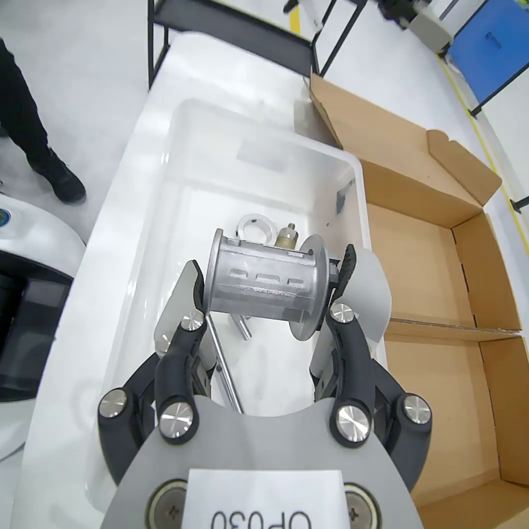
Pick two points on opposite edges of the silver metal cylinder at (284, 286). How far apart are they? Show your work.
True size ~ 5.3 cm
Edge pixels: (205, 282), (328, 289)
Size in the image = sqrt((328 - 205)**2 + (289 - 282)**2) = 123 px
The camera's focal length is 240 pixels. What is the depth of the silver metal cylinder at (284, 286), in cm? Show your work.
Distance from the camera = focal length * true size / size in the image = 240 * 5.3 / 123 = 10.3 cm
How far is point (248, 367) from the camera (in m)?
0.244
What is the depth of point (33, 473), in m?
0.164
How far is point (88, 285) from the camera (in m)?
0.222
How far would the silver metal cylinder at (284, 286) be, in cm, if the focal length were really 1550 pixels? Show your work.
Distance from the camera = focal length * true size / size in the image = 1550 * 5.3 / 123 = 66.8 cm
